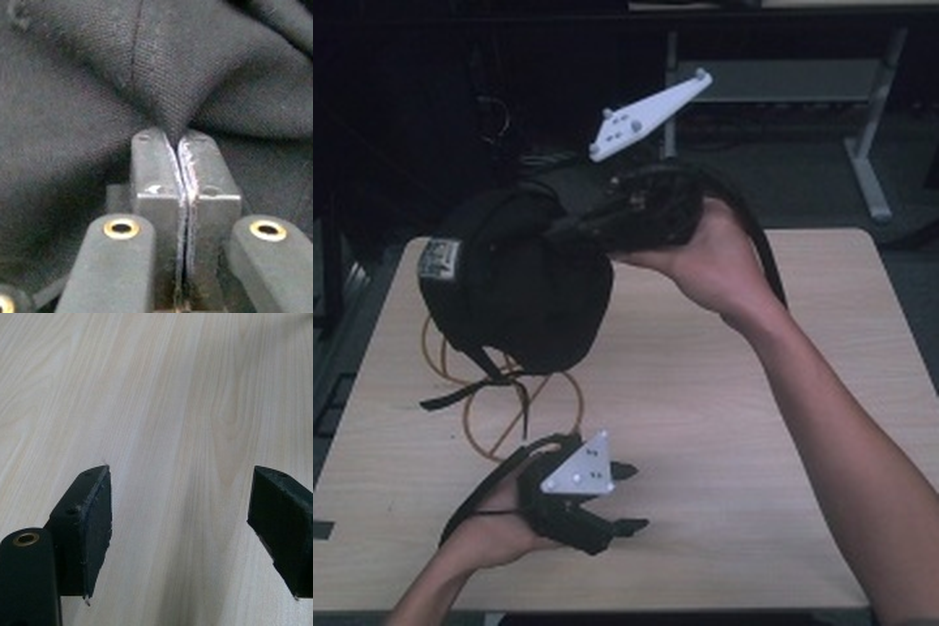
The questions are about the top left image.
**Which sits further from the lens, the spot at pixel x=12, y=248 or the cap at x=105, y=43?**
spot at pixel x=12, y=248

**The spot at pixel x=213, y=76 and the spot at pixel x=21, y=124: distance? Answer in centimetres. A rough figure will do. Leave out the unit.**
6

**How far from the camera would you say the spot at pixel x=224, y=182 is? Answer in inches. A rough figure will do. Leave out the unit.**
3

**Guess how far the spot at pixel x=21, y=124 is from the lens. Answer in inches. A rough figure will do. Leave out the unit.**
5

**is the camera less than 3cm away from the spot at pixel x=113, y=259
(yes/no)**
No

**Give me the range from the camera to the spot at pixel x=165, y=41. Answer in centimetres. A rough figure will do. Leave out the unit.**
10

